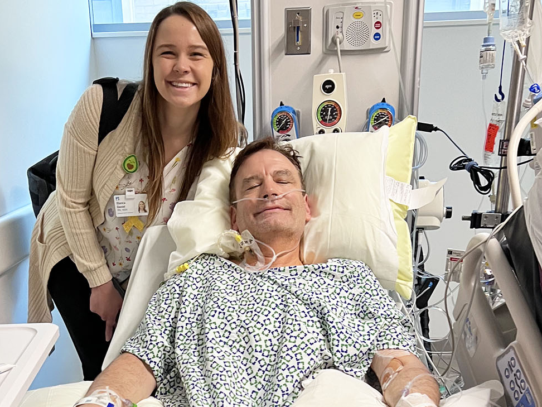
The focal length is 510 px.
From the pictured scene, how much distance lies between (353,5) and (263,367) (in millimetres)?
1356

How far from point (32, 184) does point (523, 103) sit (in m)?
1.77

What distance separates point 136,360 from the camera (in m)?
1.29

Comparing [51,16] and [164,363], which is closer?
[164,363]

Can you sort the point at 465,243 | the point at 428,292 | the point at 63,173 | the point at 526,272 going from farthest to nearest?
the point at 465,243, the point at 428,292, the point at 63,173, the point at 526,272

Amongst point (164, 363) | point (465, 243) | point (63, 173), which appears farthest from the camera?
point (465, 243)

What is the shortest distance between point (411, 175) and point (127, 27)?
5.71 feet

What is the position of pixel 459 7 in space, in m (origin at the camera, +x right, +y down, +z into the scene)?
(0.93, -0.97, 2.60)

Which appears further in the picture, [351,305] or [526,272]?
[351,305]

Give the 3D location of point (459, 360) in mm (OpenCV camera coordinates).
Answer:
(507, 423, 1414)

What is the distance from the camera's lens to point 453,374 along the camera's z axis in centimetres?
174

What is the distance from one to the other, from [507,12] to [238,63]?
959mm

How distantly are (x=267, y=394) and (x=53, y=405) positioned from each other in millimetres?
497

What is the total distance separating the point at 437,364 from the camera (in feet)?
7.60

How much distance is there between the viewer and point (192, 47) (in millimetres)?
1572

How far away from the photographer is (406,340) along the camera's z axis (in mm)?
1366

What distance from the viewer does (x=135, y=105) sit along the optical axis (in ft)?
5.49

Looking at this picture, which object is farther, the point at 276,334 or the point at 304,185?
the point at 304,185

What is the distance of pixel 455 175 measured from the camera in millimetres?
2692

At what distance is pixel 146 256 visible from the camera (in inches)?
63.6

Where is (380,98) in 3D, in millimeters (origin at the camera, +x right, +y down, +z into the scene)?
(427, -412, 2042)

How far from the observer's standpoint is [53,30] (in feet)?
7.68

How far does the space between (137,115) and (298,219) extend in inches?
24.6
